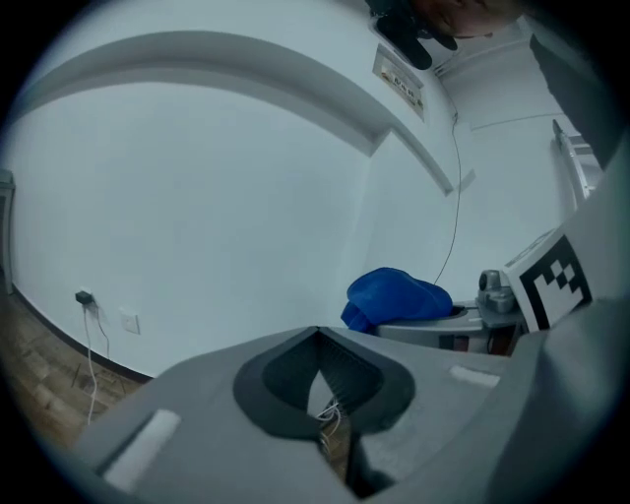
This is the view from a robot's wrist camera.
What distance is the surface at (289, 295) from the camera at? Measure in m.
I'd say 0.576 m.

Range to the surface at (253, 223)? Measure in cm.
Depth: 48.8 cm.

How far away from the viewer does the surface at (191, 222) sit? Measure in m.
0.402 m from the camera.

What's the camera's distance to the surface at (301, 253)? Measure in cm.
It's about 57.5 cm away.

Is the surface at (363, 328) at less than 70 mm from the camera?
nope

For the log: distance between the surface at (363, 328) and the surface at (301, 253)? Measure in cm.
It's about 45.3 cm.

